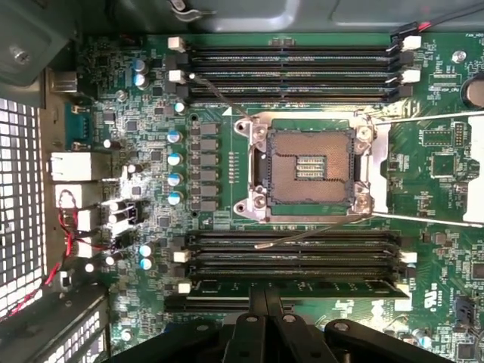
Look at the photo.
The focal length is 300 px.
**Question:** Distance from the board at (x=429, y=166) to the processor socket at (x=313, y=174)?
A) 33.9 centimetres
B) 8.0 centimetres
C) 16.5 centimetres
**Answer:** B)

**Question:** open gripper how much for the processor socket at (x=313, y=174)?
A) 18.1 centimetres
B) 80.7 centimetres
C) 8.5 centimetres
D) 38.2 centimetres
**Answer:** C)

